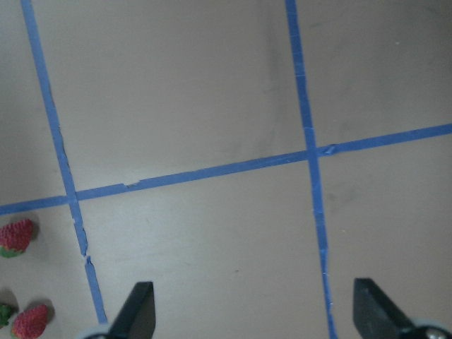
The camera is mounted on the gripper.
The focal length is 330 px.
How far forward must the end effector still travel before its fingertips come level with the strawberry at pixel (x=16, y=233)? About 15.0 centimeters along the axis.
Relative to my fingertips, how far to the side is the strawberry at pixel (x=16, y=233)? 21.6 centimeters left, roughly.
